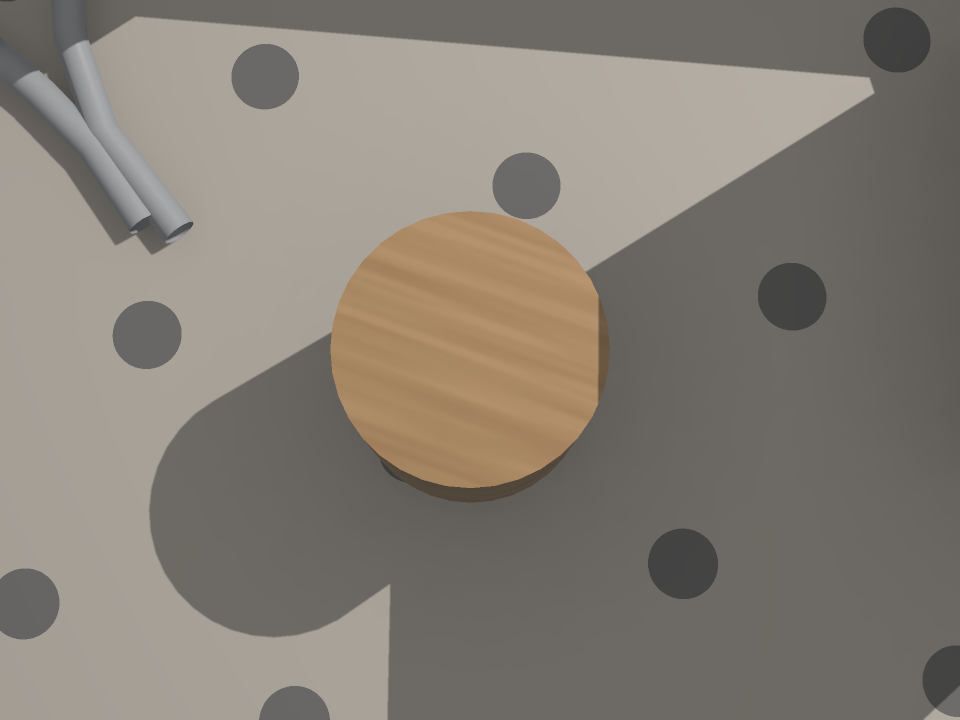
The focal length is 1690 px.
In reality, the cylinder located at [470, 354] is 46 millimetres wide.
